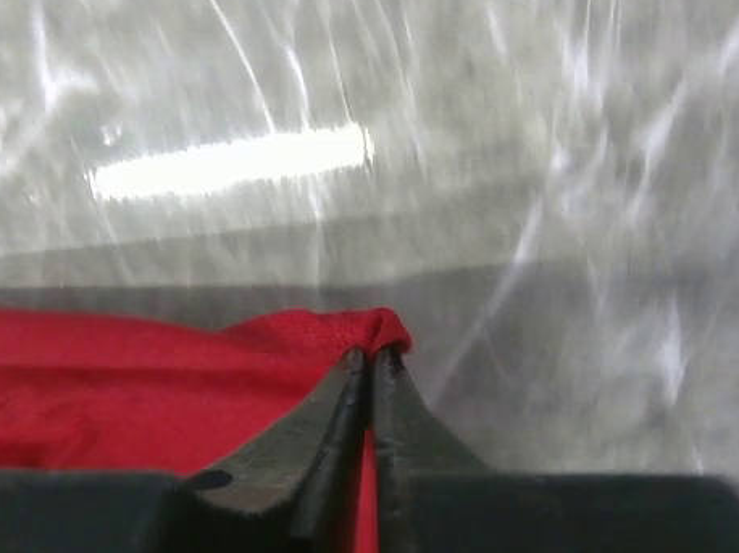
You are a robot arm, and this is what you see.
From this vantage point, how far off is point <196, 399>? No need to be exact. Approx. 8 inches
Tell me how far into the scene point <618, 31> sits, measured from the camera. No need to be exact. Approx. 7 inches
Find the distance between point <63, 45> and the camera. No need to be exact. Approx. 9 inches
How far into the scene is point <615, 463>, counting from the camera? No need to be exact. Approx. 8 inches
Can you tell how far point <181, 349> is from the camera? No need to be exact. Approx. 8 inches
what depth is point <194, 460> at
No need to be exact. Approx. 9 inches
